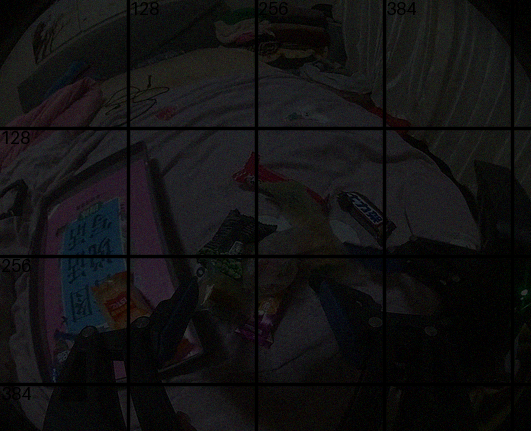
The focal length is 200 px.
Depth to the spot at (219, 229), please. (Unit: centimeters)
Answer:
About 19.3 centimetres
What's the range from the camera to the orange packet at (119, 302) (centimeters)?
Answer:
About 13.4 centimetres
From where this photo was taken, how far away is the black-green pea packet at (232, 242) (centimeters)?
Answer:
About 17.2 centimetres
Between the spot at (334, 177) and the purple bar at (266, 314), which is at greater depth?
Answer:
The spot at (334, 177)
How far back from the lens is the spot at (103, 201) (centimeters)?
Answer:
About 22.8 centimetres
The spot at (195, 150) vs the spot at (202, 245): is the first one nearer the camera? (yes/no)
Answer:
No
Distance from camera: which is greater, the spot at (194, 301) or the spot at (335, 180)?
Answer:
The spot at (335, 180)
